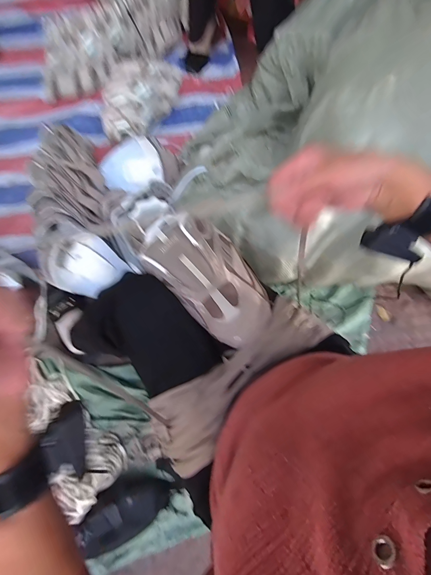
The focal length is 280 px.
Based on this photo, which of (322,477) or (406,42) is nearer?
(322,477)

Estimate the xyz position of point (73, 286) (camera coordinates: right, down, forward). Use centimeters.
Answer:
(-39.3, -0.2, 77.2)

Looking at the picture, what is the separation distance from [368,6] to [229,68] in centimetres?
51.7

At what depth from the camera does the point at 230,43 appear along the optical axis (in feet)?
3.273

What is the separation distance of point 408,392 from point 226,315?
0.250m

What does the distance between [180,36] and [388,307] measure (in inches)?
45.42

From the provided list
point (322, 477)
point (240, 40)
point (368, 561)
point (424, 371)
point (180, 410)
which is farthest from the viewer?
point (240, 40)

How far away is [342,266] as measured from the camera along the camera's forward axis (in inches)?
26.17

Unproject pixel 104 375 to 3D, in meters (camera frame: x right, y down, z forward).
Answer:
(-0.307, 0.243, 0.771)

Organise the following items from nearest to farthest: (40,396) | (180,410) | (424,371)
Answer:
(424,371) → (180,410) → (40,396)

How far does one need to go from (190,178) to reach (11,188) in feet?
2.003

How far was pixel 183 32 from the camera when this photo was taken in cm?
97.7

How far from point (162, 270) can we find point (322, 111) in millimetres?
558

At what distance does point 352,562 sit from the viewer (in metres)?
0.153

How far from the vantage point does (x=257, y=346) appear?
0.428 meters

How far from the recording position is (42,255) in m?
0.776

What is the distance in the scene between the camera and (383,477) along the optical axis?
0.181 meters

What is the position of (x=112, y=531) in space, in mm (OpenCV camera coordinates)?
(-237, 563, 643)

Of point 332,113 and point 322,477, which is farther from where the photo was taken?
point 332,113

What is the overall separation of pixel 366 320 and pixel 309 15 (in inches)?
35.59

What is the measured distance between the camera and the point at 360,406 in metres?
0.242

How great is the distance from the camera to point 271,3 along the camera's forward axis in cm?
77.8

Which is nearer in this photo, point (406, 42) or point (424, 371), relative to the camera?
point (424, 371)
